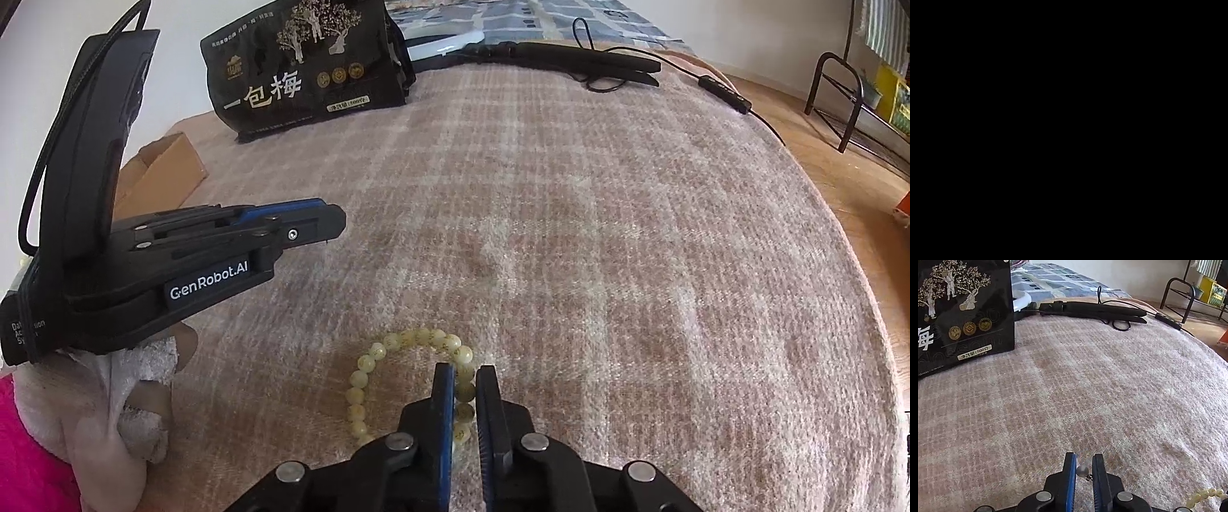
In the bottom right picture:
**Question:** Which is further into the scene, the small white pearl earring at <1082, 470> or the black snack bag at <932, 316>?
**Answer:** The black snack bag.

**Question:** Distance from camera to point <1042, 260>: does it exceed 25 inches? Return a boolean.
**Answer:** True

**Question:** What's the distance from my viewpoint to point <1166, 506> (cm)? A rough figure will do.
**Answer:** Around 11 centimetres.

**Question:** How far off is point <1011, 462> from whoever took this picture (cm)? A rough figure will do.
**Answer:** Around 13 centimetres.

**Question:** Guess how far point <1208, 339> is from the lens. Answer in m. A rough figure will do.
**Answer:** Around 1.33 metres.

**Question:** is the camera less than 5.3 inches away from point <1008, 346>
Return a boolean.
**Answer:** False

